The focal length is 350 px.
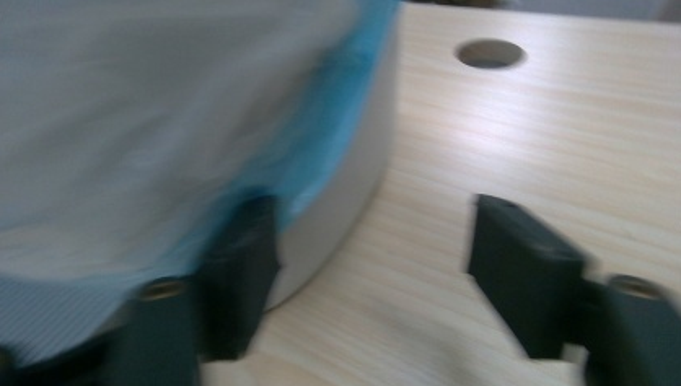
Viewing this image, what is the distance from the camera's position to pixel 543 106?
0.22 metres

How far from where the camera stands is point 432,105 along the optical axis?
0.23 metres

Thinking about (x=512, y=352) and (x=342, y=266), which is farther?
(x=342, y=266)

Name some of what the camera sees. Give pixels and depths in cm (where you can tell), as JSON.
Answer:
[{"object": "blue-edged translucent plastic liner", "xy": [158, 103]}, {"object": "light wooden bench", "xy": [517, 145], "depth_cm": 19.9}]

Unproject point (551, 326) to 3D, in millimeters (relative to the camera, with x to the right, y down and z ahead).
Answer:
(43, 27, 71)

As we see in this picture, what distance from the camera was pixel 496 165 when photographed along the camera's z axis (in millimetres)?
191

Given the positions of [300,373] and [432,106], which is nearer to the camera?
[300,373]

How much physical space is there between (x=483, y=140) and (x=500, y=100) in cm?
4.4

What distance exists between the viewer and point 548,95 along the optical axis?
0.744 ft

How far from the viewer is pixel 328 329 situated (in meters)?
0.14

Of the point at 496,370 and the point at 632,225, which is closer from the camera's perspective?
the point at 496,370

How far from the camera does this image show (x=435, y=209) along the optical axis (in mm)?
175

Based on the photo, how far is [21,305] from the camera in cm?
15.9

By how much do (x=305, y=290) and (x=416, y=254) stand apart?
5.2 centimetres

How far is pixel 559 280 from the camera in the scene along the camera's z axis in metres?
0.07

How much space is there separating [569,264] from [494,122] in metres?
0.17

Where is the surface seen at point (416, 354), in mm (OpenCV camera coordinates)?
(28, 60, 131)

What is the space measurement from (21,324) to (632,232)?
10.59 inches
